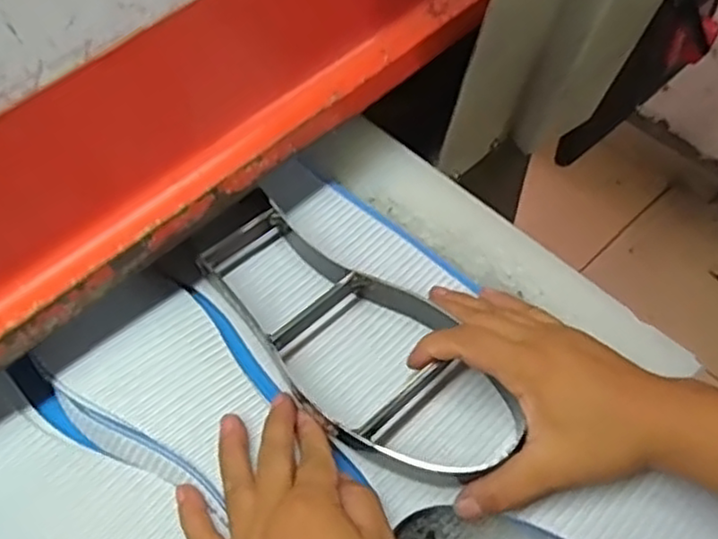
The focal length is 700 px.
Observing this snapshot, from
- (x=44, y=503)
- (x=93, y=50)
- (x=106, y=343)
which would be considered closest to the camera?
(x=93, y=50)

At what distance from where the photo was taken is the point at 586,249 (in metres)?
1.78

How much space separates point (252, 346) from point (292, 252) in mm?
74

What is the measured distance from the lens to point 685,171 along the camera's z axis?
1.81 metres

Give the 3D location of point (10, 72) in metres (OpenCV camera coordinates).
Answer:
(-0.156, -0.089, 0.315)

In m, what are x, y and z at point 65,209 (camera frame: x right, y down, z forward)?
(-0.194, -0.040, 0.465)

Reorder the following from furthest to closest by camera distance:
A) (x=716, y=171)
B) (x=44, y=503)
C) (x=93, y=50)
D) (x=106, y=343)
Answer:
(x=716, y=171) > (x=106, y=343) > (x=44, y=503) > (x=93, y=50)

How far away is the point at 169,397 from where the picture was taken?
0.43 meters

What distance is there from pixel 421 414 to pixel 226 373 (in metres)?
0.12

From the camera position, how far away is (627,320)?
0.46 m

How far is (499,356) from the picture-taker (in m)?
0.38

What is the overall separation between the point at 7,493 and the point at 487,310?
299 mm

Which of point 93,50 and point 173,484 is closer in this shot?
point 93,50

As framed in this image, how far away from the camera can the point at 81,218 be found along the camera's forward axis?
0.47 meters

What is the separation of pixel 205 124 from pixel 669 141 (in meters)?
1.58

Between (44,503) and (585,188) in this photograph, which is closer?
(44,503)

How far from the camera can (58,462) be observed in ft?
1.35

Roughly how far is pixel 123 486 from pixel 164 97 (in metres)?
0.26

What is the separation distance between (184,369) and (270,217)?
0.12 m

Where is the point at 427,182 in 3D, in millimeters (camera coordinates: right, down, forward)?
(52, -67, 538)

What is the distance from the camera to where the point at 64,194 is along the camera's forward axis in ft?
1.52

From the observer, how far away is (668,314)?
1.70 metres

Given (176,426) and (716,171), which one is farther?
(716,171)
